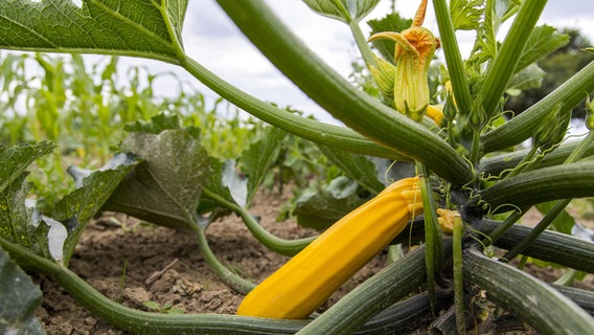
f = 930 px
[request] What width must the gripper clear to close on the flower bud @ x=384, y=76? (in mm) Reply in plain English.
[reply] Around 20 mm across.
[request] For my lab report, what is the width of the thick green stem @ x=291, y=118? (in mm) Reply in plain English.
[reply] That'd be about 16 mm.
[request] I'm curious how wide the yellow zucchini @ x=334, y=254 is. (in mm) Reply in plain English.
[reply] Something like 45 mm.
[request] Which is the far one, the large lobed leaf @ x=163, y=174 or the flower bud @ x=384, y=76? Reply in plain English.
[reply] I think the large lobed leaf.
